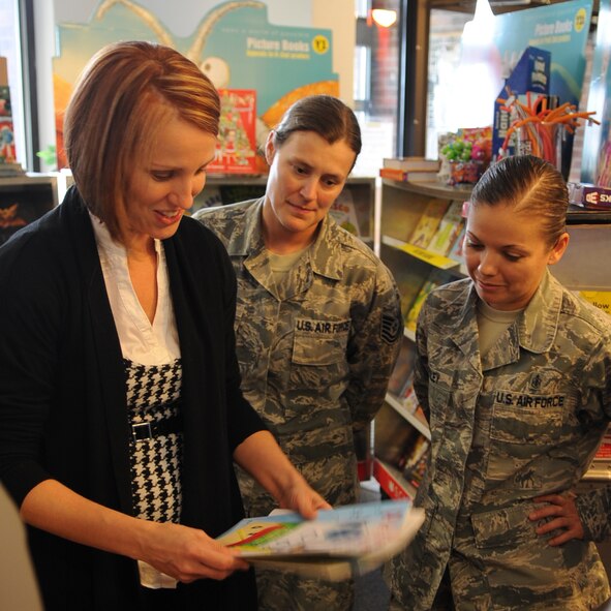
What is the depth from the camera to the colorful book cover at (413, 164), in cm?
322.1
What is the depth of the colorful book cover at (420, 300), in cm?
342.8
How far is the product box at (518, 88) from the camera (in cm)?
253.1
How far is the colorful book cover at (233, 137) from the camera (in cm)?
345.1
